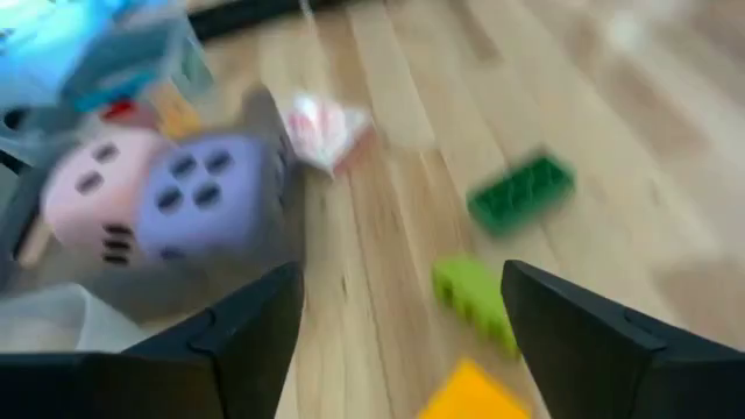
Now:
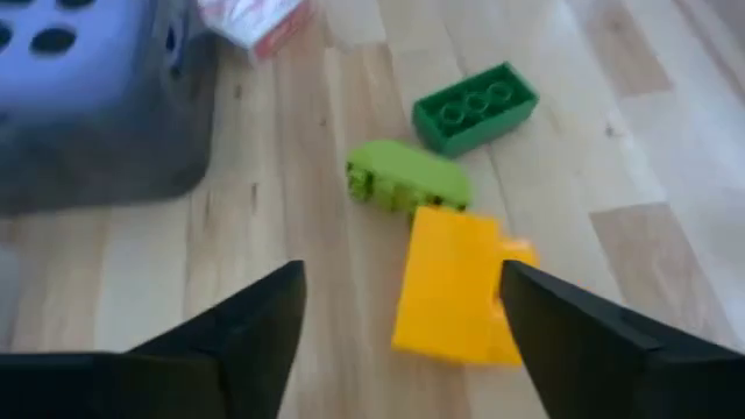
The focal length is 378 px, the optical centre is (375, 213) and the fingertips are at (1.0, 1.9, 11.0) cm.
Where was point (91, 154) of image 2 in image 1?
[227, 272]
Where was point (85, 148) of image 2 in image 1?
[224, 268]
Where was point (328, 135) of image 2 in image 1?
[400, 233]
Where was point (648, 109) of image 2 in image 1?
[689, 167]
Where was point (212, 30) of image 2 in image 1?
[300, 159]
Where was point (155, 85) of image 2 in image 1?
[269, 216]
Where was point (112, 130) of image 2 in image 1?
[243, 254]
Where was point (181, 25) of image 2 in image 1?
[281, 163]
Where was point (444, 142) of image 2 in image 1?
[498, 228]
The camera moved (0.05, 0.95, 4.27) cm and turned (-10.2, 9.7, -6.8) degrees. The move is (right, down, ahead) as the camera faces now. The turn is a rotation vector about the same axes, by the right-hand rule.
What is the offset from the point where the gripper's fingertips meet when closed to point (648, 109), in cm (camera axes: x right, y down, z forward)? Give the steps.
In image 1: (689, 167)
Lens distortion: small
Corrected for the turn = (689, 167) rotated by (10.2, -9.7, 6.8) degrees = (607, 137)
Shift in x = 607 − 648 = -41 px
Pixels from centre = 607 − 375 = 232 px
Depth = (focal length × move right − pixels from centre × move ahead) ÷ shift = (378 × 0.05 − 232 × 4.27) ÷ (-41) = (18.9 − 990.64) ÷ (-41) = -971.74 ÷ (-41) = 23.7 cm
Right of the camera ≈ 17.4 cm
Down from the camera ≈ -6.6 cm
From the fingertips = (right, down, depth) − fingertips = (17.4, -6.6, 23.7) − (1.0, 1.9, 11.0) = (16.4, -8.5, 12.7) cm
Between the fingers? no
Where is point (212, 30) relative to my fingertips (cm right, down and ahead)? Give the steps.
In image 1: (300, 159)
Lens distortion: small
Corrected for the turn = (300, 159) rotated by (10.2, -9.7, 6.8) degrees = (237, 70)
Shift in y = 70 − 30 = 40 px
Pixels from centre = 70 − 213 = -143 px
Depth = (focal length × move down − pixels from centre × move ahead) ÷ shift = (378 × 0.95 − (-143) × 4.27) ÷ 40 = (359.1 − (-610.61)) ÷ 40 = 969.71 ÷ 40 = 24.2 cm
Right of the camera = (x − centre x) × depth ÷ focal length = (212 − 375) × 24.2 ÷ 378 = -10.4 cm
Down from the camera = (y − centre y) × depth ÷ focal length = (30 − 213) × 24.2 ÷ 378 = -11.7 cm
From the fingertips = (right, down, depth) − fingertips = (-10.4, -11.7, 24.2) − (1.0, 1.9, 11.0) = (-11.4, -13.6, 13.2) cm
Between the fingers? no
